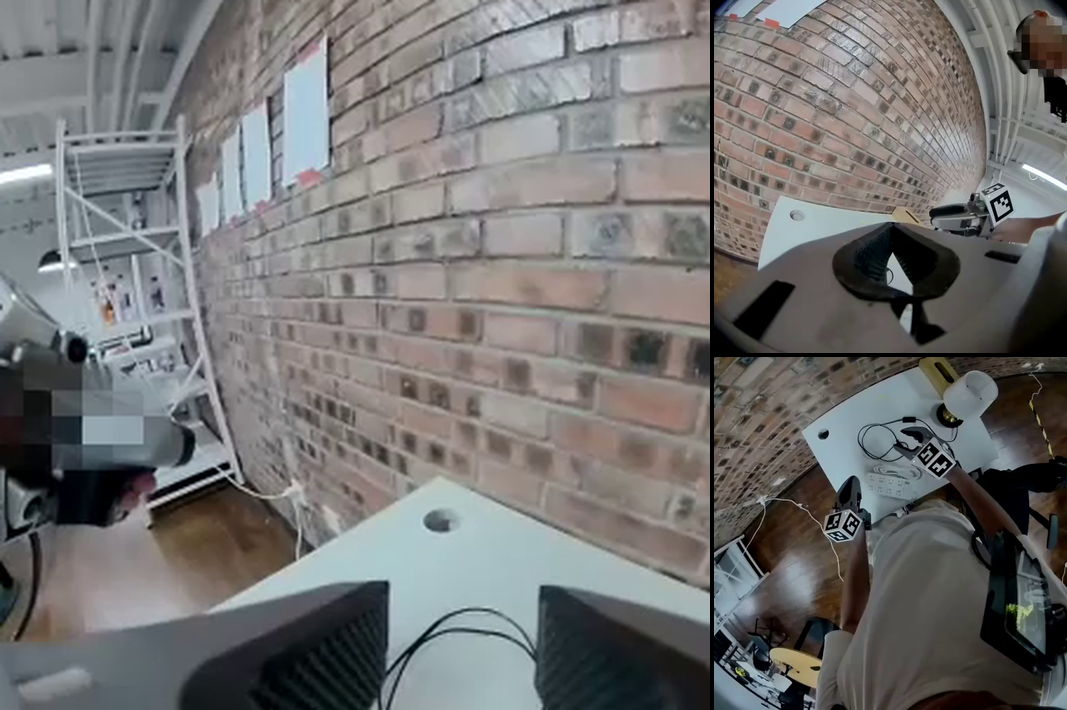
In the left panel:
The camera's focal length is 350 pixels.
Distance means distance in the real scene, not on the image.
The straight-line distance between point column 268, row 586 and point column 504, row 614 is 12 inches.
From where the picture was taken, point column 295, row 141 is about 33 inches away.
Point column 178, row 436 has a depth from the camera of 8 inches.
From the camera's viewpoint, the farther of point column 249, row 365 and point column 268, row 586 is point column 249, row 365.
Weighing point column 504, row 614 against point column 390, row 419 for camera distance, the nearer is point column 504, row 614.
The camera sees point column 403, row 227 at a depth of 23 inches.
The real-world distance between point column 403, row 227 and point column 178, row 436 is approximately 19 inches.
